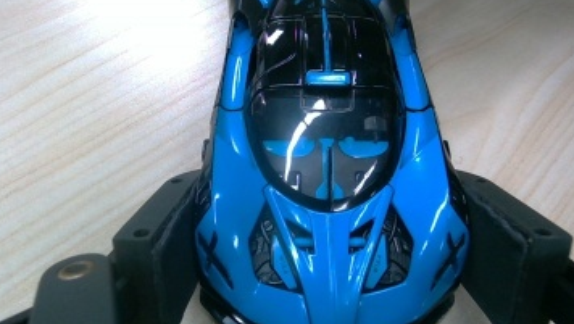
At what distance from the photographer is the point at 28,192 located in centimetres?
11.4

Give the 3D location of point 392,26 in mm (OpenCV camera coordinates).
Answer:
(31, -39, 102)

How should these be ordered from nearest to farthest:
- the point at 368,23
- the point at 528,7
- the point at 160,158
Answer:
the point at 368,23
the point at 160,158
the point at 528,7

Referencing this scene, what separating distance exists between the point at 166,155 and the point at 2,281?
5.8cm

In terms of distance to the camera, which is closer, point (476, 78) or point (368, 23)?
point (368, 23)

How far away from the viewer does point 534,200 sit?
0.110 m

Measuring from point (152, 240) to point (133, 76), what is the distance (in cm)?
9.9

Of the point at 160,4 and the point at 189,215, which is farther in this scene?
the point at 160,4

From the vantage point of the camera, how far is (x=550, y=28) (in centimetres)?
15.4

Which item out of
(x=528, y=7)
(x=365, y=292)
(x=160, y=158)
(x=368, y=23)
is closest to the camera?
(x=365, y=292)

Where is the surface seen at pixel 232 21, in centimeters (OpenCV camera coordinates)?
(-1.6, -4.1, 10.4)

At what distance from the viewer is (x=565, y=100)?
13.2 centimetres

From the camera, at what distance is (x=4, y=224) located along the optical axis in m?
0.108

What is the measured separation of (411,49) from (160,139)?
0.088 m

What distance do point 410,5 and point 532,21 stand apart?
5.5cm

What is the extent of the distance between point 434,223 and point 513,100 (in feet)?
0.291

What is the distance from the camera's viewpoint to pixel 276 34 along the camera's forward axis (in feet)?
0.302

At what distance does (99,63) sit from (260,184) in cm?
10.7

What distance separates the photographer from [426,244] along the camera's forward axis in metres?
0.071

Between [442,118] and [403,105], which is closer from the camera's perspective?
[403,105]

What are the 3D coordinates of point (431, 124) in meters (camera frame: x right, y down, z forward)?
(0.035, -0.009, 0.086)

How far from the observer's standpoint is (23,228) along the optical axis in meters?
0.108

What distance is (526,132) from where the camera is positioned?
0.124 meters
